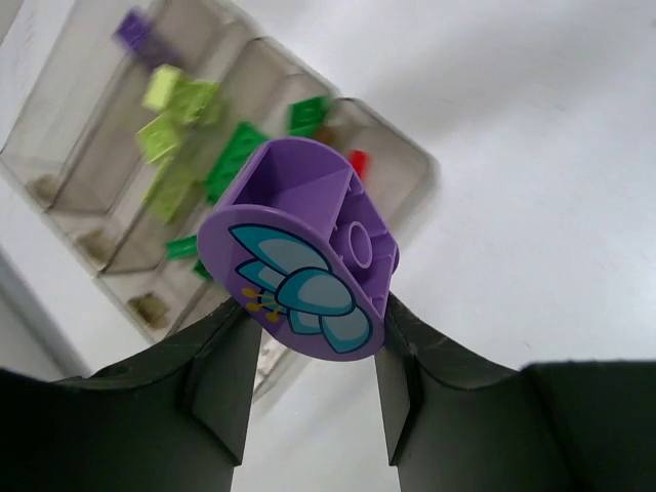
- lens-to-surface at (292, 63) distance: 32.8 cm
- nearest pick (the surface at (640, 214), the surface at (242, 409)): The surface at (242, 409)
- camera distance difference the surface at (361, 421) vs the surface at (170, 455): 25.3 cm
- sensor-to-surface at (276, 360) distance: 34.4 cm
- the surface at (524, 14) depth (from camera): 27.3 cm
- distance from the surface at (292, 63) to the surface at (361, 421): 29.8 cm
